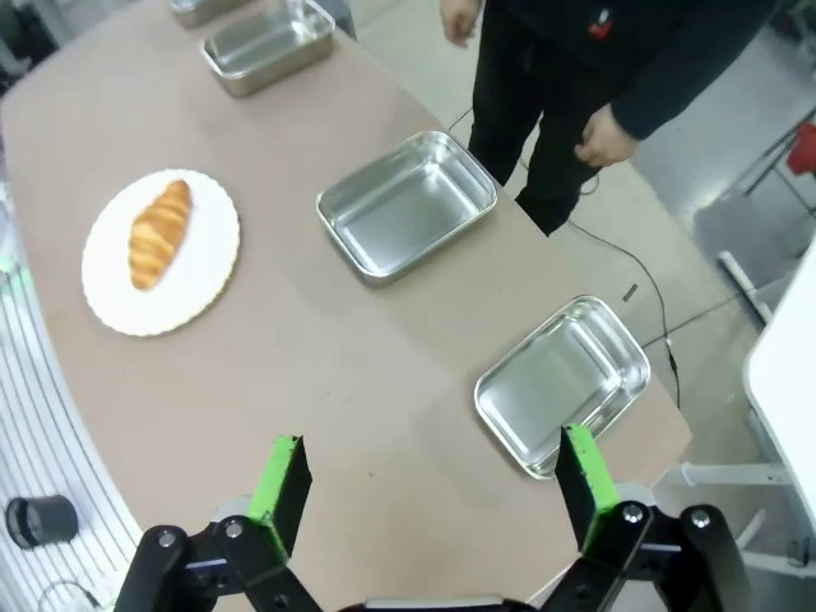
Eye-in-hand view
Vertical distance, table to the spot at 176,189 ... 30 millimeters
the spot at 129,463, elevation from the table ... 0 millimeters
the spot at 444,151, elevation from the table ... 38 millimeters
